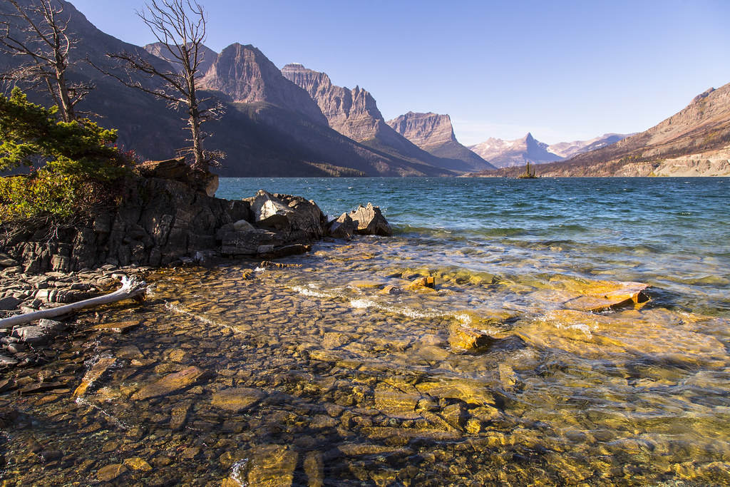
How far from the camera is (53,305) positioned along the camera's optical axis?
289 inches

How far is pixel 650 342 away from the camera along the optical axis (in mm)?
6133

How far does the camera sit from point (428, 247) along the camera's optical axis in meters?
15.9

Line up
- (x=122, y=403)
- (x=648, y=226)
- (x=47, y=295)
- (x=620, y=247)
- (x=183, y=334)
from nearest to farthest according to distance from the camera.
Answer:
(x=122, y=403)
(x=183, y=334)
(x=47, y=295)
(x=620, y=247)
(x=648, y=226)

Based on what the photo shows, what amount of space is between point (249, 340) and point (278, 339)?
1.66 ft

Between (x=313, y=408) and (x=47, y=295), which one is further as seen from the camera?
(x=47, y=295)

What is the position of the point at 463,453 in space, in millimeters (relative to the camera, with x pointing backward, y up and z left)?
(-3594, -2264, -1066)

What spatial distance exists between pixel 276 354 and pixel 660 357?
645 cm

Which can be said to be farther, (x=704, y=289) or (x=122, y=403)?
(x=704, y=289)

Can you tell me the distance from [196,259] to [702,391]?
43.3 ft

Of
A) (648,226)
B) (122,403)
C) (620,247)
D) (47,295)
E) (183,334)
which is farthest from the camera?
(648,226)

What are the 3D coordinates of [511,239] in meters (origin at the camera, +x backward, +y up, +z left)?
(-17.50, 0.19, -7.71)

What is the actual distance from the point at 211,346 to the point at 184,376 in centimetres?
96

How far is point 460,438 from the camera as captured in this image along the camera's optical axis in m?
3.81

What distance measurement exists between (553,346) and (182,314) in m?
7.56

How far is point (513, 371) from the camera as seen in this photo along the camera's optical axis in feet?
17.1

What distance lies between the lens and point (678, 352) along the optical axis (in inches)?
226

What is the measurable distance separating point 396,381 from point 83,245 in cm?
1150

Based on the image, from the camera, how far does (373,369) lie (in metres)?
5.23

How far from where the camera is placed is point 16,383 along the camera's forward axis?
14.8ft

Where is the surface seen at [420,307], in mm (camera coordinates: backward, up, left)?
(-8078, -1558, -1359)

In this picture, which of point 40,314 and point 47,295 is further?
point 47,295

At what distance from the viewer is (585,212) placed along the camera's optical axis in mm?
29484
